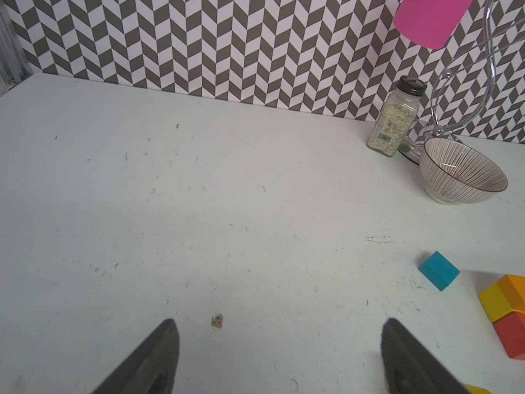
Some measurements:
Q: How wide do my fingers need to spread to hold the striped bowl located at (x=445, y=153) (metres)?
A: About 0.119 metres, judging by the image.
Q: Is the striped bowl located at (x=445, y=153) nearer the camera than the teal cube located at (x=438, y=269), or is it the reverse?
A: Going with the teal cube.
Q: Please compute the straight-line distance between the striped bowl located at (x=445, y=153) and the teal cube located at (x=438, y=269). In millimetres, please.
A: roughly 208 millimetres
